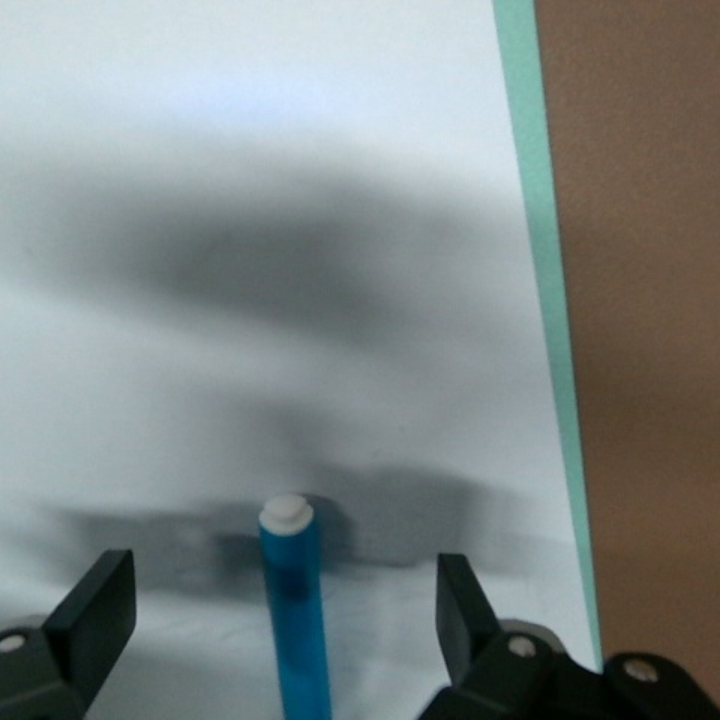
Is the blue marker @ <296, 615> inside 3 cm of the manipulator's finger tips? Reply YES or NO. YES
